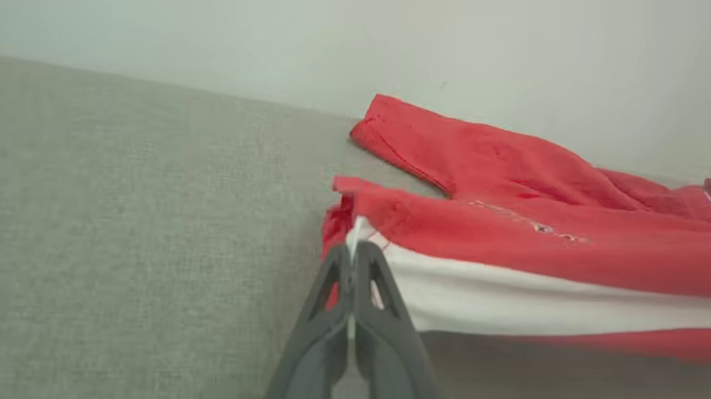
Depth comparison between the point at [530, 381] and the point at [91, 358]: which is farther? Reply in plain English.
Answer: The point at [530, 381] sits farther back.
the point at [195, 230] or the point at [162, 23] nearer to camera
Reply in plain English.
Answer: The point at [195, 230] is closest.
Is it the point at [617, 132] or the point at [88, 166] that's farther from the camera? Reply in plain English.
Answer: The point at [617, 132] is further away.
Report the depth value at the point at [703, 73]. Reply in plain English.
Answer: That's 65 cm.
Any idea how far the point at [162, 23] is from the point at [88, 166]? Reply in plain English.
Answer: Estimated: 31 cm.
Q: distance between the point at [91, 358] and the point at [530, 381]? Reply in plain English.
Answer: ~19 cm
